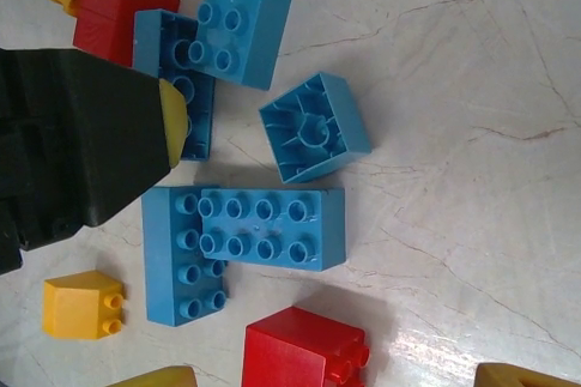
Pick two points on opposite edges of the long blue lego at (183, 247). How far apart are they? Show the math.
True size ≈ 6.2 cm
Endpoints: (181, 187), (187, 322)
Apparent size = √((187 - 181)² + (322 - 187)²) = 135 px
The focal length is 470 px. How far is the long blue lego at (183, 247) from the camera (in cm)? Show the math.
Depth = focal length · true size / apparent size = 470 · 6.2 / 135 = 21.6 cm
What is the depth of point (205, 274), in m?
0.23
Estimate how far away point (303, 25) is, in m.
0.20
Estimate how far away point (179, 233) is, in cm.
21.0
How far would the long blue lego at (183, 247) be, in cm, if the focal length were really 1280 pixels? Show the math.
Depth = focal length · true size / apparent size = 1280 · 6.2 / 135 = 58.8 cm
